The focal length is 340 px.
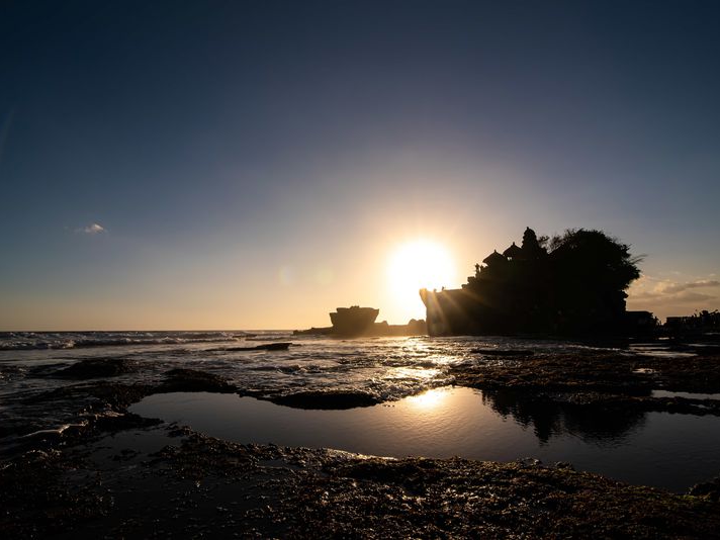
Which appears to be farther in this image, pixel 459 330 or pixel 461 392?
pixel 459 330

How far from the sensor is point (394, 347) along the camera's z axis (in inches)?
1281

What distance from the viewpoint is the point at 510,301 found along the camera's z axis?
57.3 metres

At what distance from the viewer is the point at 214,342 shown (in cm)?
5806

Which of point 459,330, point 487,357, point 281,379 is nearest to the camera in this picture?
point 281,379

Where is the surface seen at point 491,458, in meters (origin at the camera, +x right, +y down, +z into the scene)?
(2.03, 2.90, 5.17)

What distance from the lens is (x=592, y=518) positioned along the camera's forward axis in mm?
3196

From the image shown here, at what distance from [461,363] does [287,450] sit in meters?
13.6

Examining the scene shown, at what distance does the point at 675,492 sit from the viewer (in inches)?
153

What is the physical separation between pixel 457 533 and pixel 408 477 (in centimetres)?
133

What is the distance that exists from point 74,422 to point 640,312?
6527 centimetres

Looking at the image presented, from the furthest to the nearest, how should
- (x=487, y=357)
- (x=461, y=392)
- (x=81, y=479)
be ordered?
(x=487, y=357) > (x=461, y=392) > (x=81, y=479)

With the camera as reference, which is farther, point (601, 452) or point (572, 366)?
point (572, 366)

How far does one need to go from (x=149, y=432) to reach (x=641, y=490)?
8348 mm

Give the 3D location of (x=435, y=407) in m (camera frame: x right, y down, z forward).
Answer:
(1.97, 3.58, 8.81)

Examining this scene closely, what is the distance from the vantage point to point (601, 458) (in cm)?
498

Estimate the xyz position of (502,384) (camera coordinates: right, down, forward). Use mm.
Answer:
(4730, 3842, 11213)

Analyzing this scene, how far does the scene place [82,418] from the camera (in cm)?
839

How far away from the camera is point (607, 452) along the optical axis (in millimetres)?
5240

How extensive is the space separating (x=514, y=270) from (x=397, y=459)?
2300 inches

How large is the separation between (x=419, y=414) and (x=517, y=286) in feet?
180

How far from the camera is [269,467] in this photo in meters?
5.09

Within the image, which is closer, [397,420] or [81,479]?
[81,479]
